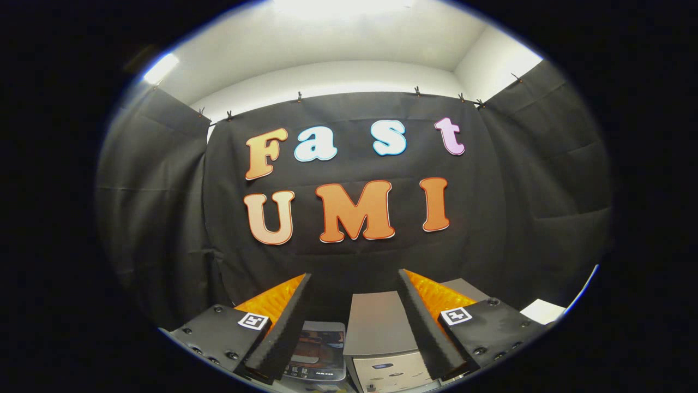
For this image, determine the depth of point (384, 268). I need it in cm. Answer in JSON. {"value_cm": 66.9}
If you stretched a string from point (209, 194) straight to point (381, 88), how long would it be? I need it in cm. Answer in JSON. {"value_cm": 129.7}
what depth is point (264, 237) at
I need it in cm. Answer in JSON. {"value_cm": 67.3}
